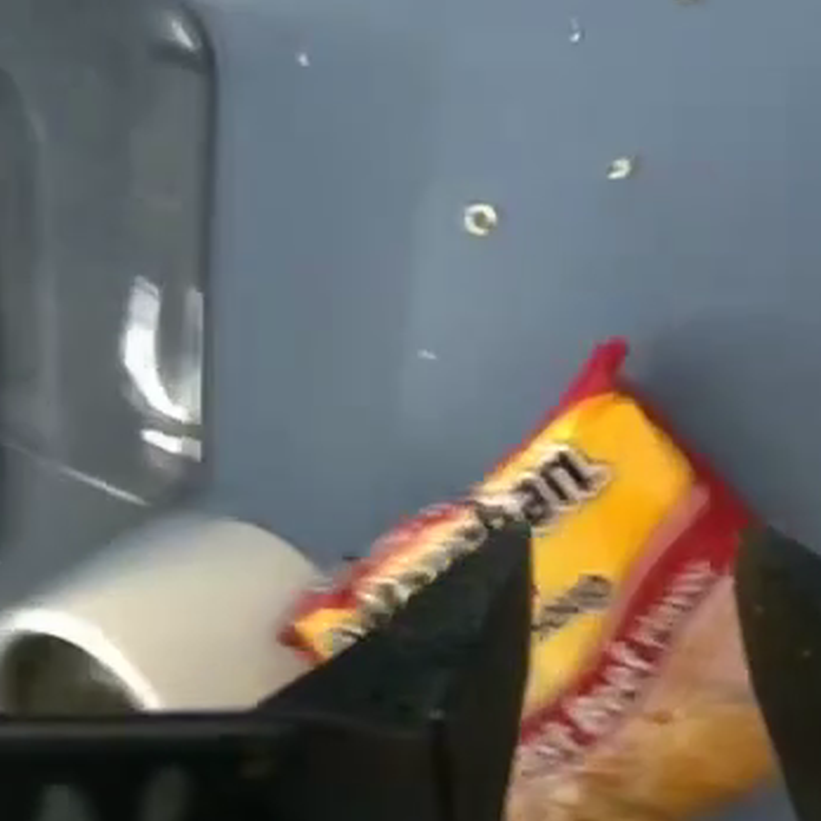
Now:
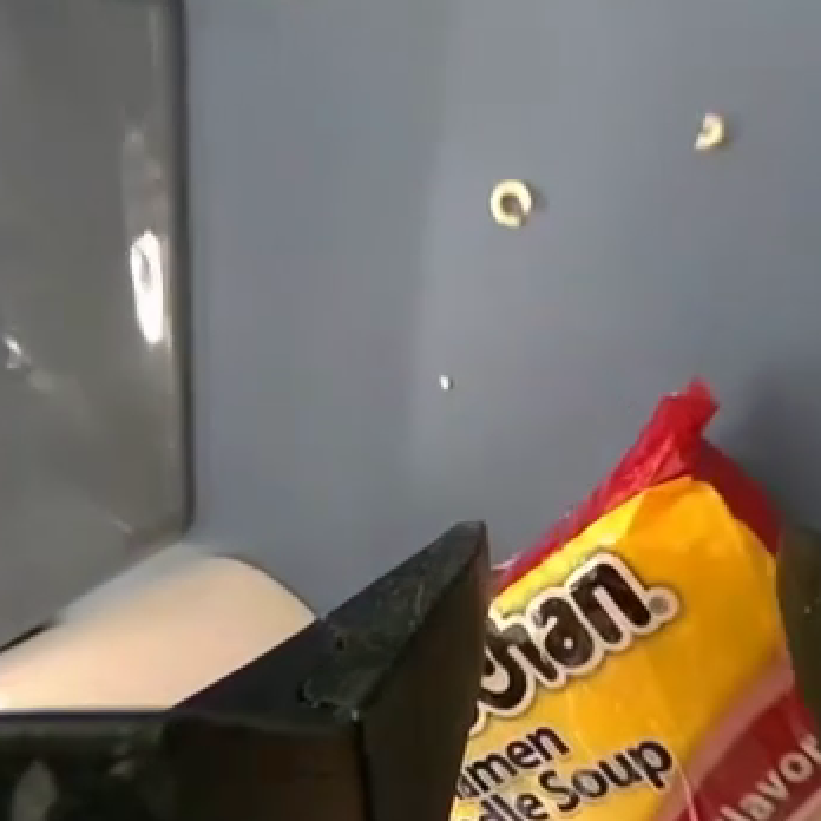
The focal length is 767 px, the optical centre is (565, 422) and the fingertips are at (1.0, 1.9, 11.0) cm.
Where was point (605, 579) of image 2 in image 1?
[562, 461]
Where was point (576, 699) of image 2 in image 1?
[542, 552]
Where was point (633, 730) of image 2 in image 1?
[582, 567]
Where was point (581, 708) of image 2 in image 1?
[545, 556]
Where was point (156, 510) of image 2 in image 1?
[168, 484]
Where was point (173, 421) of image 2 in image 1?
[195, 404]
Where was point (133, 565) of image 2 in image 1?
[150, 527]
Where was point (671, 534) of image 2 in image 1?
[605, 428]
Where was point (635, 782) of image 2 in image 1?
[586, 608]
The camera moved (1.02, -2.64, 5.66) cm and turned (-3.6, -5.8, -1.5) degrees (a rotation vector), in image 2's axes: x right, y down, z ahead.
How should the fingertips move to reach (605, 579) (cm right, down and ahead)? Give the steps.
Match in image 1: (562, 461)
Lens distortion: small
With the camera's turn undone = (562, 461) rotated by (3.6, 5.8, 1.5) degrees = (639, 414)
Disparity in y = 414 − 579 = -165 px
Pixels from centre = 414 − 422 = -8 px
Depth = (focal length × move down − pixels from centre × move ahead) / disparity = (767 × (-2.64) − (-8) × 5.66) / (-165) = (-2024.88 − (-45.28)) / (-165) = -1979.6 / (-165) = 12.0 cm
Right of the camera = (x − centre x) × depth / focal length = (605 − 565) × 12.0 / 767 = 0.6 cm
Down from the camera = (y − centre y) × depth / focal length = (579 − 422) × 12.0 / 767 = 2.5 cm
Offset = (right, down, depth) − fingertips = (0.6, 2.5, 12.0) − (1.0, 1.9, 11.0) = (-0.4, 0.6, 1.0) cm
Between the fingers? maybe
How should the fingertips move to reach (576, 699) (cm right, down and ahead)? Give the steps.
Match in image 1: (542, 552)
Lens distortion: small
With the camera's turn undone = (542, 552) rotated by (3.6, 5.8, 1.5) degrees = (617, 503)
Disparity in y = 503 − 699 = -196 px
Pixels from centre = 503 − 422 = 81 px
Depth = (focal length × move down − pixels from centre × move ahead) / disparity = (767 × (-2.64) − 81 × 5.66) / (-196) = (-2024.88 − 458.46) / (-196) = -2483.34 / (-196) = 12.7 cm
Right of the camera = (x − centre x) × depth / focal length = (576 − 565) × 12.7 / 767 = 0.2 cm
Down from the camera = (y − centre y) × depth / focal length = (699 − 422) × 12.7 / 767 = 4.6 cm
Offset = (right, down, depth) − fingertips = (0.2, 4.6, 12.7) − (1.0, 1.9, 11.0) = (-0.8, 2.7, 1.7) cm
Between the fingers? no
